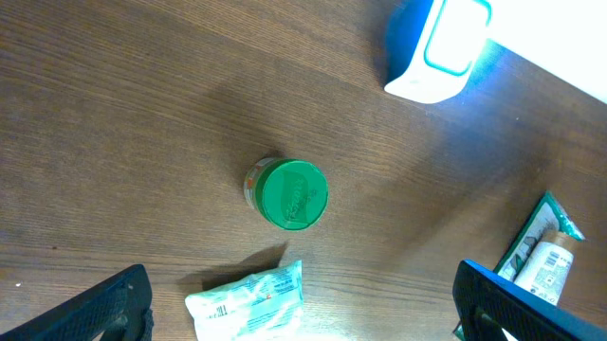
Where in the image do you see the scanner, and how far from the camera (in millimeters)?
(438, 47), 351 millimeters

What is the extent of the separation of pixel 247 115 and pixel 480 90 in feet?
1.211

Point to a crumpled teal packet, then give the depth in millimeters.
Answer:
(248, 300), 328 millimeters

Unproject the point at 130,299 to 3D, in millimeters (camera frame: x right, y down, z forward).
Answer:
(-48, 36, 85)

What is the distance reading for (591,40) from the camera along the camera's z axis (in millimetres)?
439

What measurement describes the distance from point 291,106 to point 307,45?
7.5 centimetres

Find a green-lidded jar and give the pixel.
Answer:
(291, 193)

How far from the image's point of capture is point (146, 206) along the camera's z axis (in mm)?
308

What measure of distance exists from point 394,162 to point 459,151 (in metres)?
0.124

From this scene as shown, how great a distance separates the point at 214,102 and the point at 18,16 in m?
0.173

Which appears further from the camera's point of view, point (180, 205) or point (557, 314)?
point (180, 205)

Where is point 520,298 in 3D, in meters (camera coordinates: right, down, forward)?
(0.050, 0.029, 0.070)

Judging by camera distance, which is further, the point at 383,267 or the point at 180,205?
the point at 383,267

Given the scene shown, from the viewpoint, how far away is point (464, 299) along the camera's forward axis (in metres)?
0.090

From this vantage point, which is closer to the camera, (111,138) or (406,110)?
(111,138)

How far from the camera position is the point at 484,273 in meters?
0.084

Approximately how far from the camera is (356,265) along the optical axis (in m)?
0.411

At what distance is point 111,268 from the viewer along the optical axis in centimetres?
30.0

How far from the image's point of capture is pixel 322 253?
1.280 ft

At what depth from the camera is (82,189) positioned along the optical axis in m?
0.286
